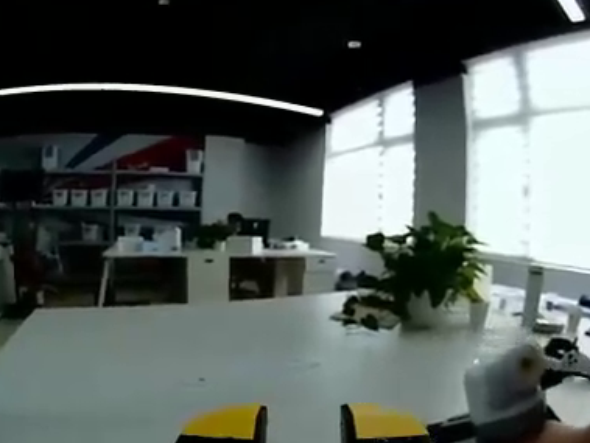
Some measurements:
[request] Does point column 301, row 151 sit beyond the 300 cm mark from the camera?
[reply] Yep
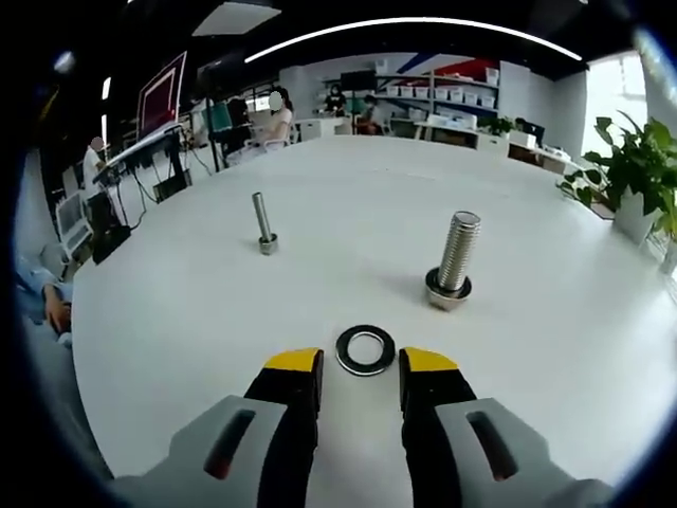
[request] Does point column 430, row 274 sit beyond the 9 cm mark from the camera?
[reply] Yep
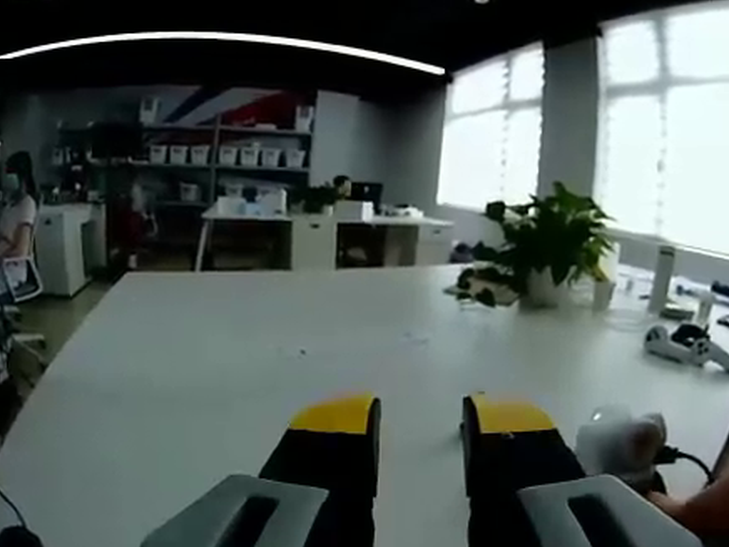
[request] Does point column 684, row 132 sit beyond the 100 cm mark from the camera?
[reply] Yep
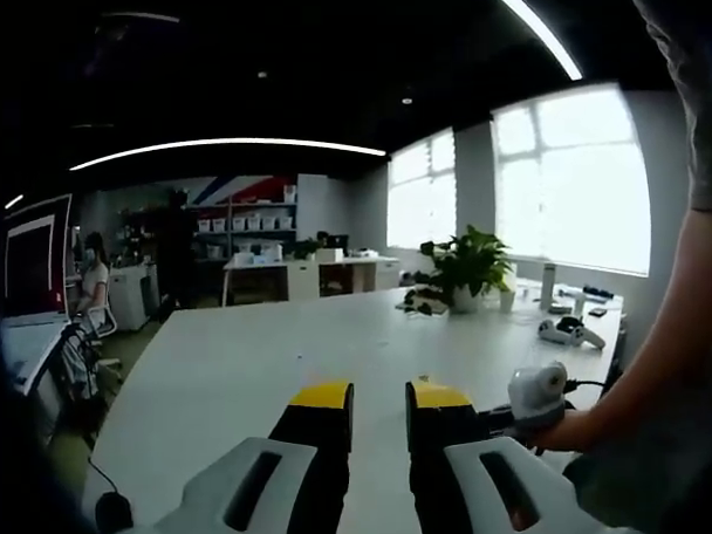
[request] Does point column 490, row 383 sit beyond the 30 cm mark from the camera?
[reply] Yep
